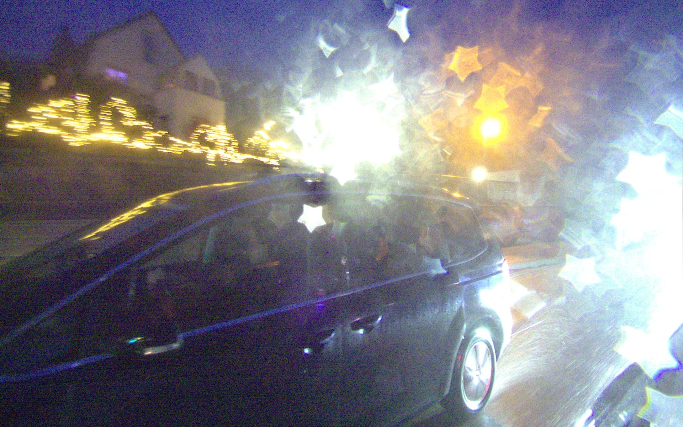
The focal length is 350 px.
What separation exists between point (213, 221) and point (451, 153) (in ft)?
219

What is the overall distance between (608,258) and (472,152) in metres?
70.8

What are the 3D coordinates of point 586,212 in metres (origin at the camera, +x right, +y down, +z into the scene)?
(47.15, 0.56, 66.81)

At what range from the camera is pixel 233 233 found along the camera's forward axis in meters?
2.95

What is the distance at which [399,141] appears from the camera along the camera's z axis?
65.2m

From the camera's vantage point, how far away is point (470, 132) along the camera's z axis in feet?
257

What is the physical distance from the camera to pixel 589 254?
1186cm

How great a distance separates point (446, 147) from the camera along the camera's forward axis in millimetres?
63450

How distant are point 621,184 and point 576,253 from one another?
32.8 metres

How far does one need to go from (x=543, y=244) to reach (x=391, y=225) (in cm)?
1538

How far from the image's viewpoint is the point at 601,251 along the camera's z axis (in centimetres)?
1287

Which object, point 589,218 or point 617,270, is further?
point 589,218

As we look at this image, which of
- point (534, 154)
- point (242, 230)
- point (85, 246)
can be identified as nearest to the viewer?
point (85, 246)

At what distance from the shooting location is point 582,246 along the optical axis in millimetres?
14220

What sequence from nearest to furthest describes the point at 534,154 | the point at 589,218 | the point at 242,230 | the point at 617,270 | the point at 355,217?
the point at 355,217, the point at 242,230, the point at 617,270, the point at 534,154, the point at 589,218

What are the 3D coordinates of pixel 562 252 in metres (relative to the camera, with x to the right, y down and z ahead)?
(7.43, 1.37, 11.63)

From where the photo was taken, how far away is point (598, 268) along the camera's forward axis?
9357 mm

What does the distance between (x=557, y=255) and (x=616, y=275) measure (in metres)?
2.80

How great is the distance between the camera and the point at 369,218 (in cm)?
233

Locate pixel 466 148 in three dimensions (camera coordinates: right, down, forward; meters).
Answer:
(28.98, -13.09, 78.87)

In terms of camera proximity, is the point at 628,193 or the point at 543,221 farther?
the point at 628,193

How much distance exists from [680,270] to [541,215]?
8018mm

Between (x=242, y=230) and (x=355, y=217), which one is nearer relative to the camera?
(x=355, y=217)
